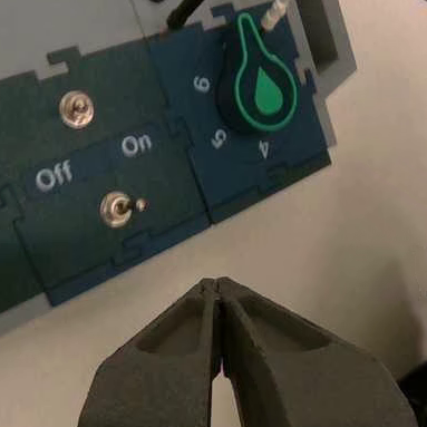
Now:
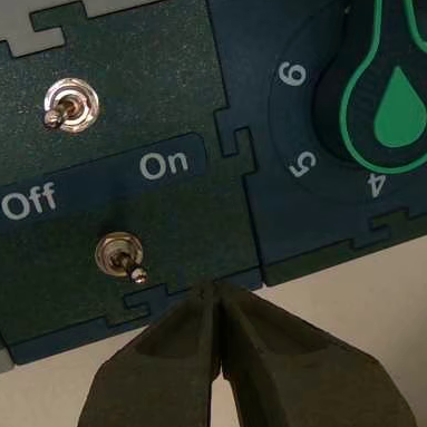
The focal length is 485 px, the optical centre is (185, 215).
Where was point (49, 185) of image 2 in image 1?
[67, 162]
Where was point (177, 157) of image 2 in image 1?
[144, 138]
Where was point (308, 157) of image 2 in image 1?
[221, 133]
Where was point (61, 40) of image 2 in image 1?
[67, 69]
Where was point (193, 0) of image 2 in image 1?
[139, 44]
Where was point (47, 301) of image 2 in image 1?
[71, 249]
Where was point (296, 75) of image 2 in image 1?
[203, 84]
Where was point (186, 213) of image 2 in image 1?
[155, 176]
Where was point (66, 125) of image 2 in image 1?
[74, 122]
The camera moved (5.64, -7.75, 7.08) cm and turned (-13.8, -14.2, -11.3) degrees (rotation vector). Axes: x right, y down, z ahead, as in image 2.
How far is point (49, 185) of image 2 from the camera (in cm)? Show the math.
In image 1: (67, 162)
Lens distortion: small
Corrected for the turn = (67, 162) rotated by (13.8, 14.2, 11.3) degrees = (211, 30)
Parallax in x = 211 - 49 = 162 px
Pixels from centre = 211 - 185 = 26 px
Depth = (focal length * move right - pixels from centre * move ahead) / parallax = (485 * 5.64 - 26 * 7.08) / 162 = (2735.4 - 184.08) / 162 = 2551.32 / 162 = 15.7 cm
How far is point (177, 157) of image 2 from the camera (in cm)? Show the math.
In image 1: (144, 138)
Lens distortion: small
Corrected for the turn = (144, 138) rotated by (13.8, 14.2, 11.3) degrees = (296, 14)
Parallax in y = 14 - 157 = -143 px
Pixels from centre = 14 - 215 = -201 px
Depth = (focal length * move down - pixels from centre * move ahead) / parallax = (485 * (-7.75) - (-201) * 7.08) / (-143) = (-3758.75 - (-1423.08)) / (-143) = -2335.67 / (-143) = 16.3 cm
